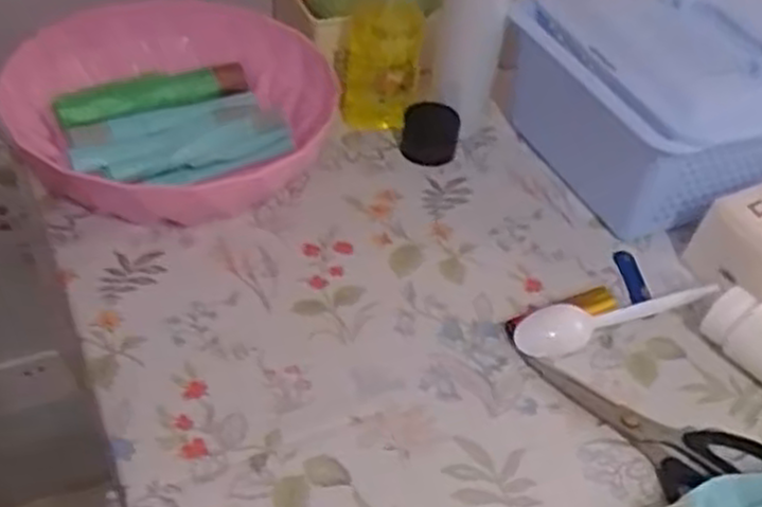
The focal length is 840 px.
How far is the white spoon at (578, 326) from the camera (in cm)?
56.4
